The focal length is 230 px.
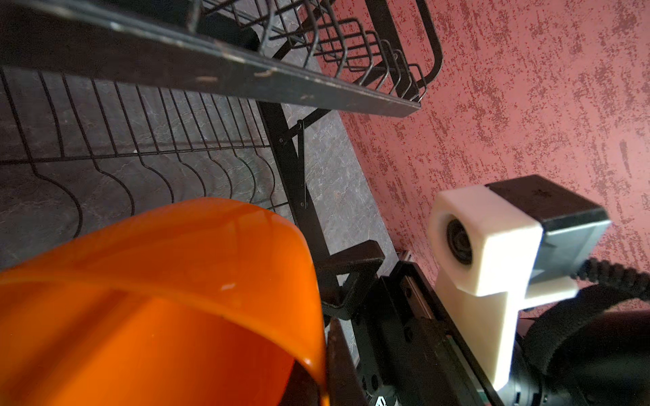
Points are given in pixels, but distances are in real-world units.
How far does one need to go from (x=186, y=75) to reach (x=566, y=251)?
0.420 ft

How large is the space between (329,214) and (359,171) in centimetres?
18.3

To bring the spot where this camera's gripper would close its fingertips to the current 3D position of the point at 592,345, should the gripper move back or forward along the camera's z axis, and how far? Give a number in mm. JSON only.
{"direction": "forward", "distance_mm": 23}

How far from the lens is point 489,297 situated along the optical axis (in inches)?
3.79

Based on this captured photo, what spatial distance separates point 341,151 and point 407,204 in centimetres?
24.6

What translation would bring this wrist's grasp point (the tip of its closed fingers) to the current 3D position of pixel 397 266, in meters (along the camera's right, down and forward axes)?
(0.055, -0.007, 0.071)

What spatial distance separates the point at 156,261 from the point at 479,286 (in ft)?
0.350

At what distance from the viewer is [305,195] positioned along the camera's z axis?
33.5cm

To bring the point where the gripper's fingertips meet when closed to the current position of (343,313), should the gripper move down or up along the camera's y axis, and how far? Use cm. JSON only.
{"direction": "down", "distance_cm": 3.1}

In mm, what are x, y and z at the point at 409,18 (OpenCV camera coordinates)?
(190, -371, 496)

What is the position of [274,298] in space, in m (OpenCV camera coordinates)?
(-0.014, 0.026, 0.066)

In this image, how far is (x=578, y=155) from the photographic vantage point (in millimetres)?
430

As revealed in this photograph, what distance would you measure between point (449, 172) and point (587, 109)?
9.36 inches

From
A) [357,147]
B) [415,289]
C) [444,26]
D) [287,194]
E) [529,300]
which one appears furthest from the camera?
[357,147]

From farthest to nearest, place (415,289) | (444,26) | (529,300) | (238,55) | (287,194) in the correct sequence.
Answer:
1. (444,26)
2. (287,194)
3. (415,289)
4. (529,300)
5. (238,55)

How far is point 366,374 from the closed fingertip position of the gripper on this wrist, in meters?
0.087

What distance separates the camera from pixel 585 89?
15.57 inches

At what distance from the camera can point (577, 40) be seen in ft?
1.250

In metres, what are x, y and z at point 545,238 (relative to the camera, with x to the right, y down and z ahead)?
(0.070, 0.011, 0.071)

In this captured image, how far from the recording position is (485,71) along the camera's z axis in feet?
1.499

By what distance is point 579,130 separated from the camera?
0.417 metres

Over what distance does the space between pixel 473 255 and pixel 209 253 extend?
0.300ft

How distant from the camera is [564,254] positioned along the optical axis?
7.6 centimetres

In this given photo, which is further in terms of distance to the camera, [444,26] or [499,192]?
[444,26]

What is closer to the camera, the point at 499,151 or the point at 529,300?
the point at 529,300

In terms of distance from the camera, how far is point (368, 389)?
0.477 feet
